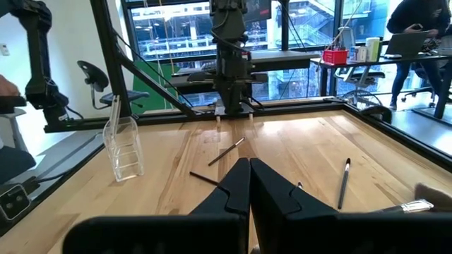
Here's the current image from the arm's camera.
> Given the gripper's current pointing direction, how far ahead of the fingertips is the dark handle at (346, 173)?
I'd say 26 centimetres.
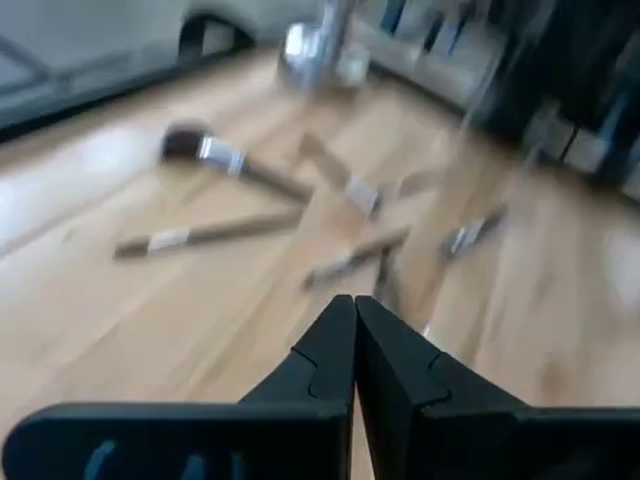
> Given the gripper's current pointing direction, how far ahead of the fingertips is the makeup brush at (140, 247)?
I'd say 20 centimetres.
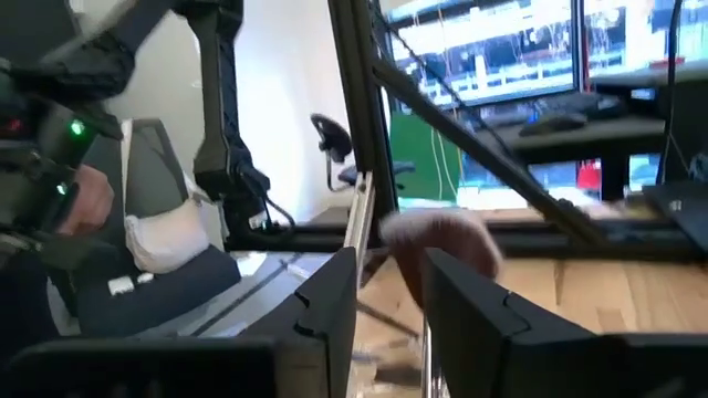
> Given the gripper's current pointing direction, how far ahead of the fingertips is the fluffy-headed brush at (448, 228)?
I'd say 4 centimetres.
